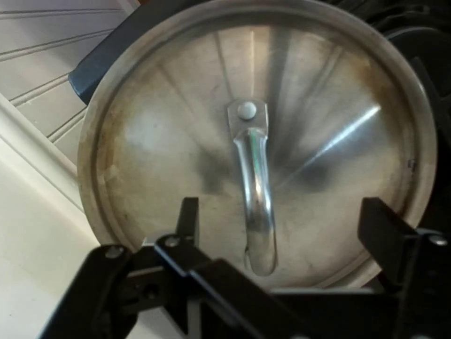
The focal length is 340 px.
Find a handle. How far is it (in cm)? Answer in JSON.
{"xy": [248, 109], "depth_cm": 16.5}
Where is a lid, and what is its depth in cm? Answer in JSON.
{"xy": [285, 54], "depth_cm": 16.4}
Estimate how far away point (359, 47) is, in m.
0.163
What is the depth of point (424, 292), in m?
0.086
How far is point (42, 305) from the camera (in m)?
0.241
